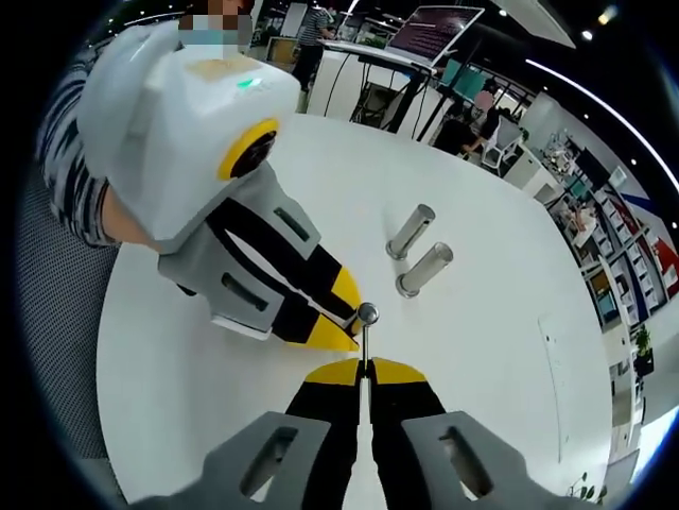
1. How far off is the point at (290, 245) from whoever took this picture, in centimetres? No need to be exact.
Roughly 12 cm
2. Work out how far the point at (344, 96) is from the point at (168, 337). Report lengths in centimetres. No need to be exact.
Roughly 204 cm
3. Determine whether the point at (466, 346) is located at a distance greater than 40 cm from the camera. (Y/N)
N
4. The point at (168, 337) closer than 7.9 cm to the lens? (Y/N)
N
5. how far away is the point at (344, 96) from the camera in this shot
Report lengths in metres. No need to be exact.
Roughly 1.55 m
